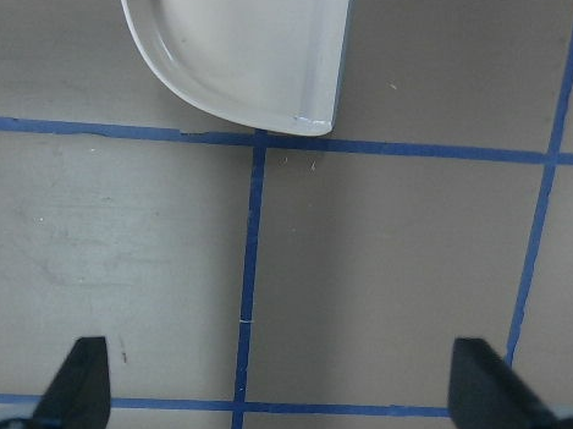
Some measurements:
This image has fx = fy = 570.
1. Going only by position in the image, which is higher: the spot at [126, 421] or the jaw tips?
the jaw tips
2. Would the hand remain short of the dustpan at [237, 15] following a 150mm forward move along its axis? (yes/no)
yes
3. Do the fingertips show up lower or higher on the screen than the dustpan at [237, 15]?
lower
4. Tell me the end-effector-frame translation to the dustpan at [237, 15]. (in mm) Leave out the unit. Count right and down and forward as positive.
[-19, -134, 292]
